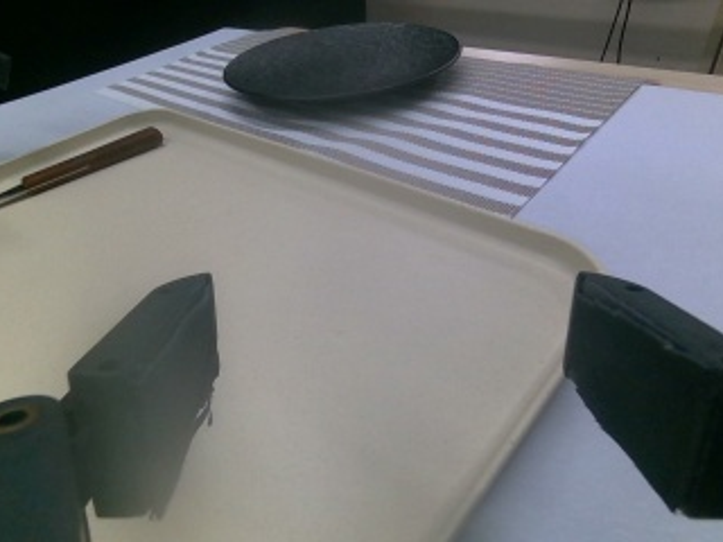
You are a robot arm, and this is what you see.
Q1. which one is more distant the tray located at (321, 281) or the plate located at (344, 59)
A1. The farther one is the plate.

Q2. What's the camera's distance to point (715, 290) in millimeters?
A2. About 204 millimetres.

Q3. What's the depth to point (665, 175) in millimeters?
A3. It's 273 millimetres away.

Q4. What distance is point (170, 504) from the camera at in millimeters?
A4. Maybe 149 millimetres.

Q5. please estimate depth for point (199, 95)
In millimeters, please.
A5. 443 millimetres, roughly.

